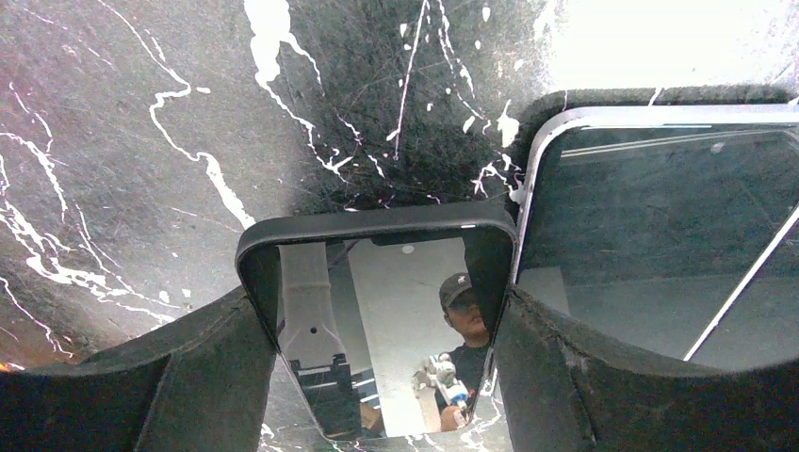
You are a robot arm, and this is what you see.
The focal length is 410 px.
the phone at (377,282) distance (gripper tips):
3.8 cm
